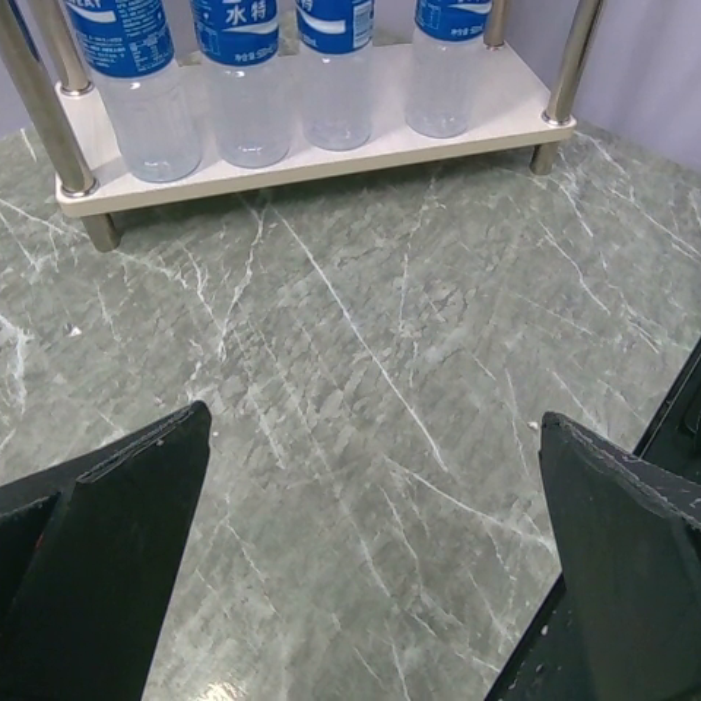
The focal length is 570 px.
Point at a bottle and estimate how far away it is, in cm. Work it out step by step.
Location: (124, 37)
Edges: (101, 95), (179, 74)
Apparent size = √((179 - 101)² + (95 - 74)²) = 81 px
Actual size ≈ 6.0 cm
Depth = focal length · actual size / apparent size = 570 · 6.0 / 81 = 42.2 cm
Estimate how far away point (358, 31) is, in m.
0.451
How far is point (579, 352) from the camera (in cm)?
49.8
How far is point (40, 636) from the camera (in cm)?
8.0
